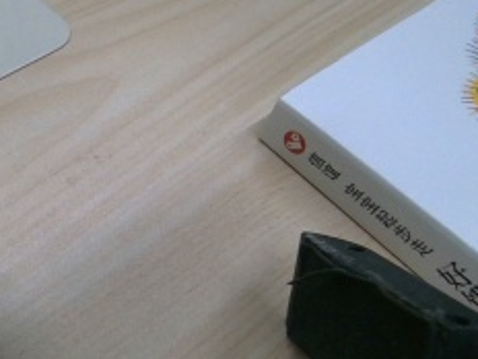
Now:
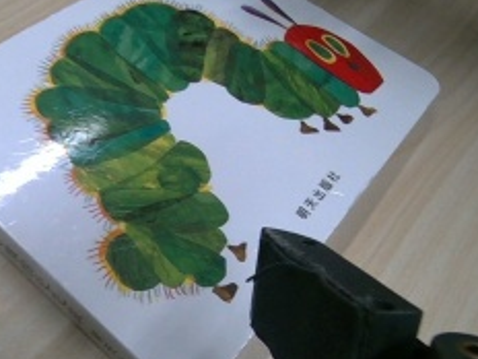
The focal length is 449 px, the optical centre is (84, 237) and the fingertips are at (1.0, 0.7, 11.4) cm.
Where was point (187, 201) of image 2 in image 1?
out of view
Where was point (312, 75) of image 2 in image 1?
out of view
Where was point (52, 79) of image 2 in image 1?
out of view
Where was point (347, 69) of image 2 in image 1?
out of view
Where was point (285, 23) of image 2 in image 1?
out of view
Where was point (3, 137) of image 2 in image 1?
[453, 140]
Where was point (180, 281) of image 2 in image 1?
out of view
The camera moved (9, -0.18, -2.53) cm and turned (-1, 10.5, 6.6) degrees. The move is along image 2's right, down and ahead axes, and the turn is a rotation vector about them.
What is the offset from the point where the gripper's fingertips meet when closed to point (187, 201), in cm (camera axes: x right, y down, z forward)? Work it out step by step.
In image 1: out of view, so can't triangulate
Depth by eye ≈ 14.5 cm
Right of the camera = (x − centre x) × depth ÷ focal length = (187 − 84) × 14.5 ÷ 449 = 3.3 cm
Down from the camera = (y − centre y) × depth ÷ focal length = (201 − 237) × 14.5 ÷ 449 = -1.2 cm
Offset = (right, down, depth) − fingertips = (3.3, -1.2, 14.5) − (1.0, 0.7, 11.4) = (2.3, -1.9, 3.1) cm
Would closing now pinch that exact spot? no
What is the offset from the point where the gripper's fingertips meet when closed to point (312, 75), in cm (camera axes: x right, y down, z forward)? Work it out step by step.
In image 1: out of view, so can't triangulate
Depth by eye ≈ 17.9 cm
Right of the camera = (x − centre x) × depth ÷ focal length = (312 − 84) × 17.9 ÷ 449 = 9.1 cm
Down from the camera = (y − centre y) × depth ÷ focal length = (75 − 237) × 17.9 ÷ 449 = -6.5 cm
Offset = (right, down, depth) − fingertips = (9.1, -6.5, 17.9) − (1.0, 0.7, 11.4) = (8.1, -7.2, 6.5) cm
Would closing now pinch that exact spot? no
